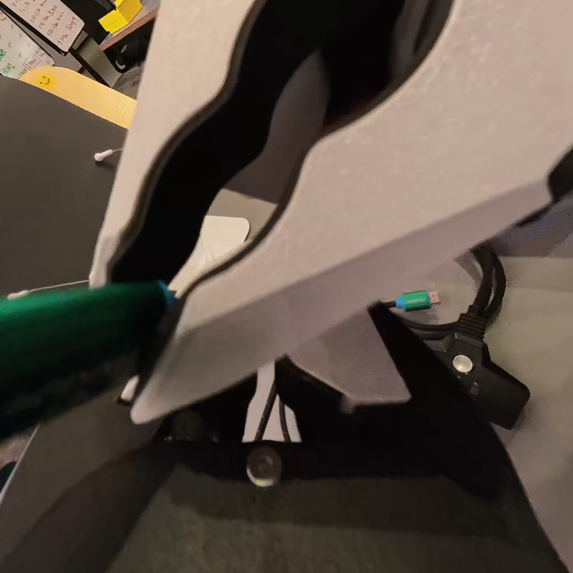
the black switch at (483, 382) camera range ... 268 mm.
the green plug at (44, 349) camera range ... 29 mm.
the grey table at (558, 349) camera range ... 277 mm.
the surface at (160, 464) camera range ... 50 mm.
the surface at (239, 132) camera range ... 45 mm.
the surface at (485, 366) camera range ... 271 mm.
